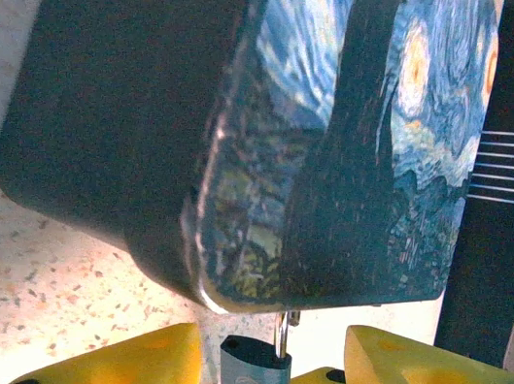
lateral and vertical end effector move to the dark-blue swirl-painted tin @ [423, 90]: Right by 39 mm and up by 55 mm.
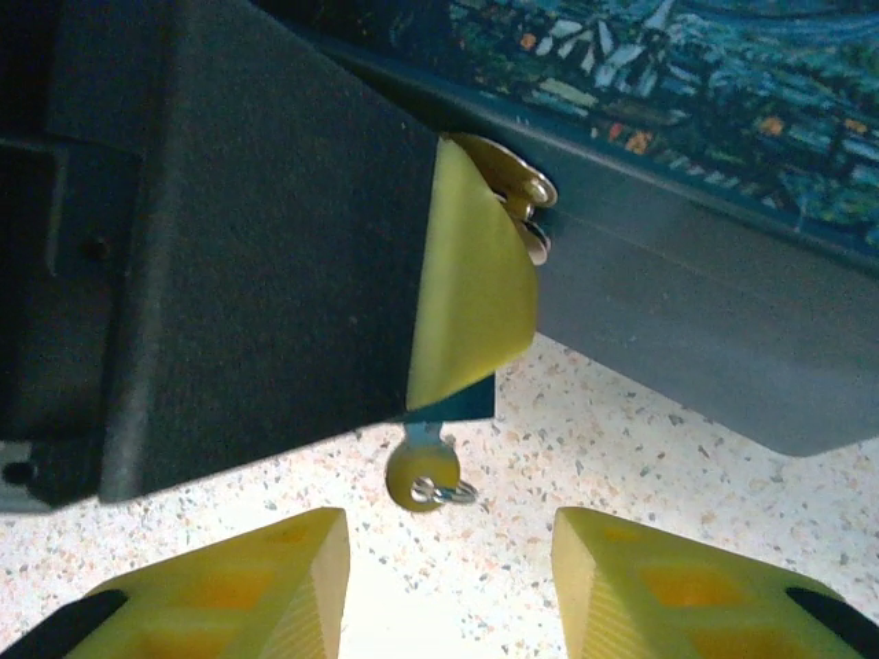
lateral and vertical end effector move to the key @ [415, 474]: Left by 6 mm and up by 6 mm.
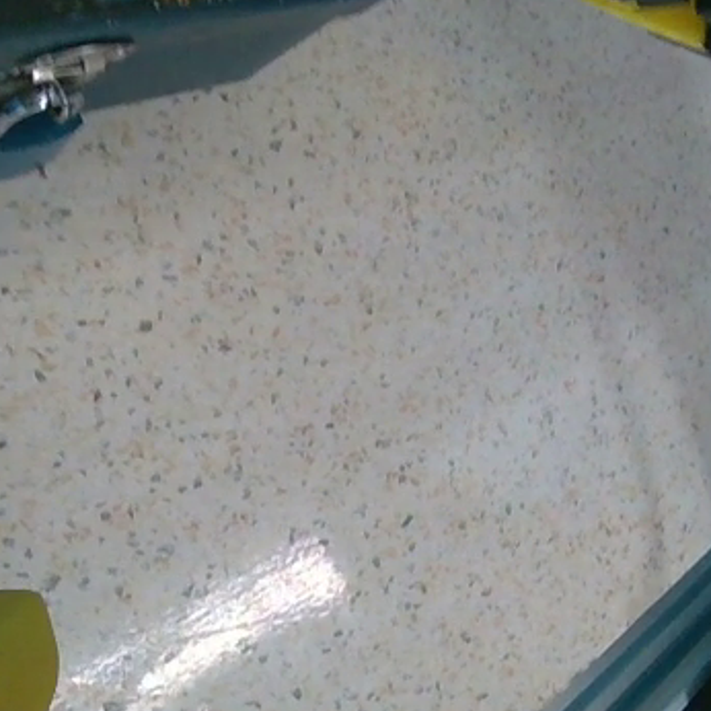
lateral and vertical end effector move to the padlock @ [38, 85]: Left by 74 mm and up by 46 mm.
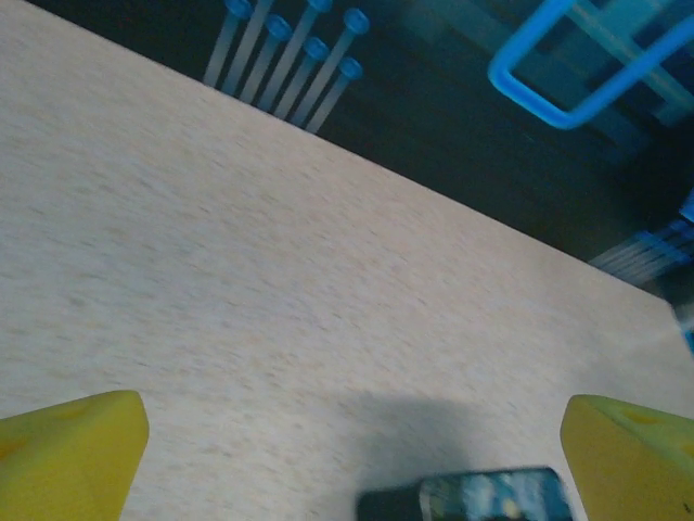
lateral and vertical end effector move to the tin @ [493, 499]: Right by 86 mm and down by 170 mm.
